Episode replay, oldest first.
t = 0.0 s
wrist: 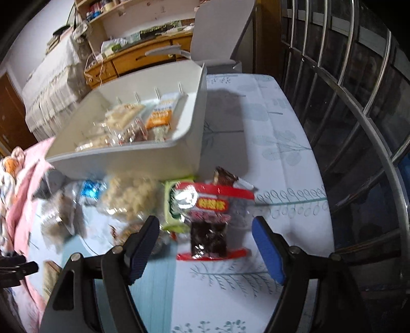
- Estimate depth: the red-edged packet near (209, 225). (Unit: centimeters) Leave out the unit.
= 16.1
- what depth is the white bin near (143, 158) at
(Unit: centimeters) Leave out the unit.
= 16.8
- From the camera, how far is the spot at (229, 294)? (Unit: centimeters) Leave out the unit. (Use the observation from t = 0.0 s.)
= 14.2
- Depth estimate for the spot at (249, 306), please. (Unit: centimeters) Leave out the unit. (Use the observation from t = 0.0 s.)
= 13.0
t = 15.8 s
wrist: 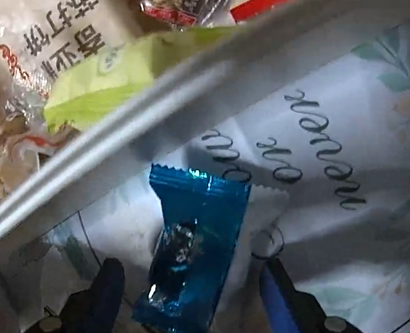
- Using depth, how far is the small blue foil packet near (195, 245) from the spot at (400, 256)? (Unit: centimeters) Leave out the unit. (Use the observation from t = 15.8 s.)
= 8.7
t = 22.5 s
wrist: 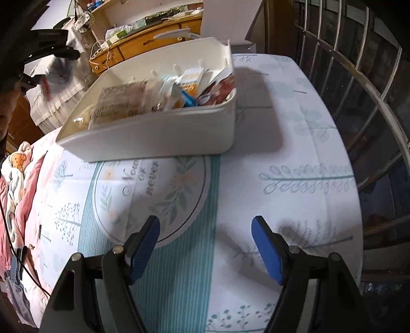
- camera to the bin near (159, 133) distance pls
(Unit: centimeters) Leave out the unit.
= 16.2
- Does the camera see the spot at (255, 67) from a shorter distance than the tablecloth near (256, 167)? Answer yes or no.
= No.
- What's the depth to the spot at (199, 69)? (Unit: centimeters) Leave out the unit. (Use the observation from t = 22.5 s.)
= 28.4
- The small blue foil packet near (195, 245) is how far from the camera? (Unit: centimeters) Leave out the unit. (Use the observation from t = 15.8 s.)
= 11.5
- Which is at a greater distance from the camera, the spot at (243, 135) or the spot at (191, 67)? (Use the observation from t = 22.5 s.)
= spot at (191, 67)
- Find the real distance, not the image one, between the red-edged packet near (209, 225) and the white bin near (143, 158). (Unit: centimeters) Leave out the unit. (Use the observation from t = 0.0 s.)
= 10.4
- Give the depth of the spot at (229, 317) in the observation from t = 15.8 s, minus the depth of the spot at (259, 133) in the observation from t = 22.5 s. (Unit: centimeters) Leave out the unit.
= -8.7
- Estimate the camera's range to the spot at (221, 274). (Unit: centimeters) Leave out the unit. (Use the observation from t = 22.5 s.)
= 14.7
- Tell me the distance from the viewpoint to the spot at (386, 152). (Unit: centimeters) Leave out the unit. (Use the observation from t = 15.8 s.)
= 10.6
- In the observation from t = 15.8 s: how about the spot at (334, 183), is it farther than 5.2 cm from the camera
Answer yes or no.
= Yes.
